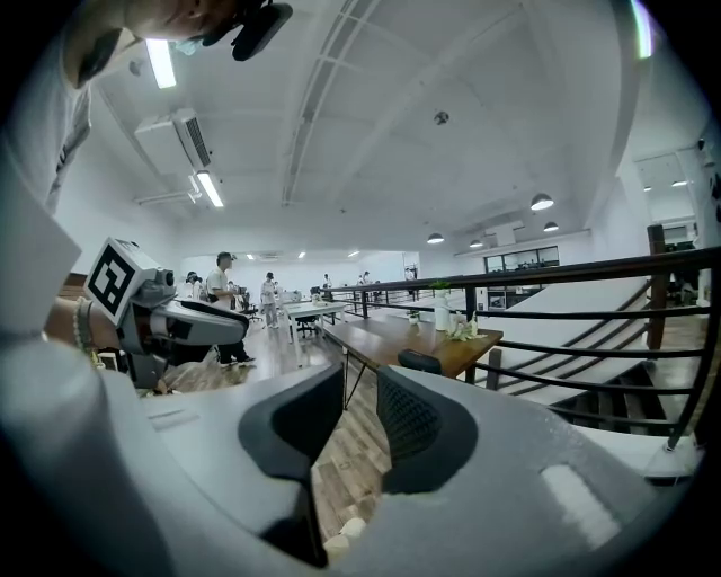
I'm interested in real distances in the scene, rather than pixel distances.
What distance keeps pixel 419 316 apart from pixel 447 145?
129.28 inches

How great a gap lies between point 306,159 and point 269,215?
71.16 inches

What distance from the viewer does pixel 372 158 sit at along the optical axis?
283.9 centimetres

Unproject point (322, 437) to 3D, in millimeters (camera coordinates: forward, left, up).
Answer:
(65, 18, -75)

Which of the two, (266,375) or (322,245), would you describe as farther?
(322,245)

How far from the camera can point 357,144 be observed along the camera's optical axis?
250.9 cm

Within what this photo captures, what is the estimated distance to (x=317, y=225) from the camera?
13.792 feet

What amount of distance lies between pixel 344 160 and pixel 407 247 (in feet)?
9.789

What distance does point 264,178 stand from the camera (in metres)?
2.919

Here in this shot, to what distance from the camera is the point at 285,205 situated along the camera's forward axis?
392.5 cm

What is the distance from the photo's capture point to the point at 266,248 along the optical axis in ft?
12.736

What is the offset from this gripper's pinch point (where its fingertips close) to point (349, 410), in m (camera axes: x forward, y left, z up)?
(1.193, 0.086, -1.059)

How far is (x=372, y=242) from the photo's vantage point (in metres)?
4.648

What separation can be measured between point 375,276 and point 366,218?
1.777 m

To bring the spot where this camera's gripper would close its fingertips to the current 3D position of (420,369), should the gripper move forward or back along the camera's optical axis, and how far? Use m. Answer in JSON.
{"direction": "forward", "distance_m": 0.350}

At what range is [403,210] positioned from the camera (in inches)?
184.79

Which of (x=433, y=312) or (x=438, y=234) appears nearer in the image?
(x=433, y=312)

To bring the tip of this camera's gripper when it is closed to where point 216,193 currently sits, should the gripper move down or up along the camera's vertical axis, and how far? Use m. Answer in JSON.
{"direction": "up", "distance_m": 1.653}

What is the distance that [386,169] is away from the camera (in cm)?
316.1

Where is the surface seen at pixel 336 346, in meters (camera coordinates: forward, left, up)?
(2.832, 0.417, -1.075)

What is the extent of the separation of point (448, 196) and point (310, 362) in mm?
4945

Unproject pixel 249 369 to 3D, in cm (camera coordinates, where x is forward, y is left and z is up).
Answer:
(204.5, 158.5, -121.3)

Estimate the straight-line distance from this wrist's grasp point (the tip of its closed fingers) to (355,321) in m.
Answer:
1.261

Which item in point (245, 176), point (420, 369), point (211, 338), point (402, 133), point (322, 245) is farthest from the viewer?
point (322, 245)

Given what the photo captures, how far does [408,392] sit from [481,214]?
5961 millimetres

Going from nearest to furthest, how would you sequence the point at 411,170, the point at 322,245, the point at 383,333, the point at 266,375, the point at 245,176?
the point at 383,333 < the point at 266,375 < the point at 245,176 < the point at 411,170 < the point at 322,245

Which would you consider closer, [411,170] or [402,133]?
[402,133]
